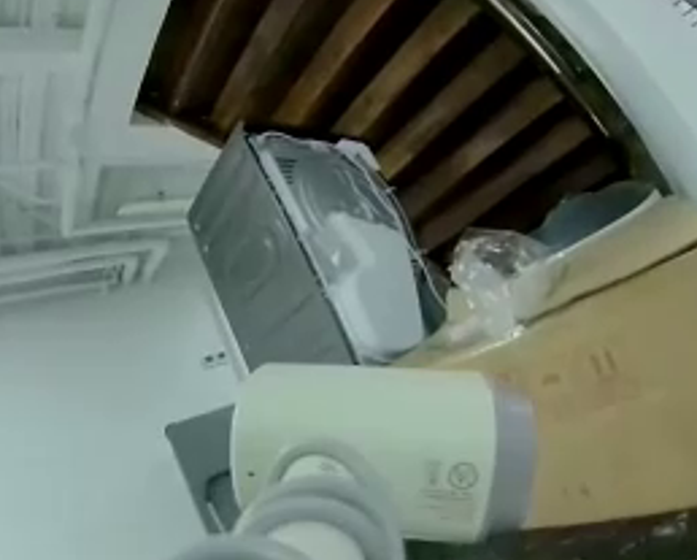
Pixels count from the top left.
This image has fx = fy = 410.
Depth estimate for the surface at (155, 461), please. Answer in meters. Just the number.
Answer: 2.26
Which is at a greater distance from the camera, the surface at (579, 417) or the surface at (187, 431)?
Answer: surface at (187, 431)
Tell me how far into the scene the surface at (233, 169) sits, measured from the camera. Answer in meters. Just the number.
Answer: 1.30
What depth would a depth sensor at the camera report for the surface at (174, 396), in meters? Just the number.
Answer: 2.60
